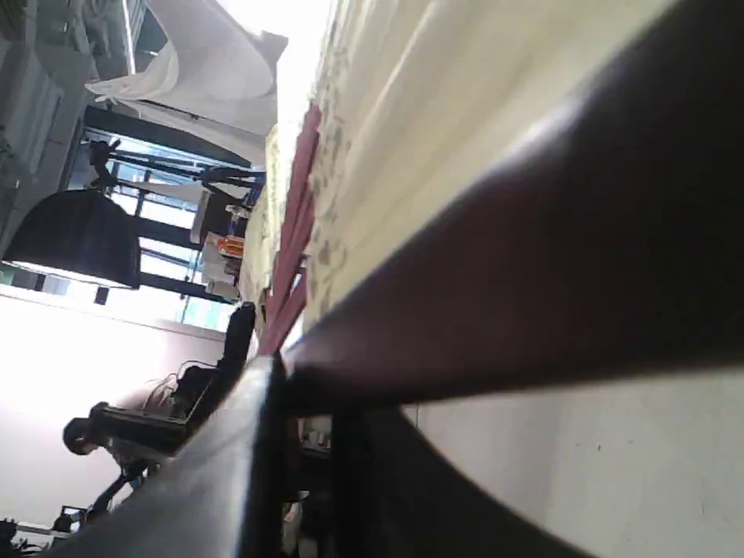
- Grasp planning: width of the lamp @ x=73, y=242?
- 0.60 m.
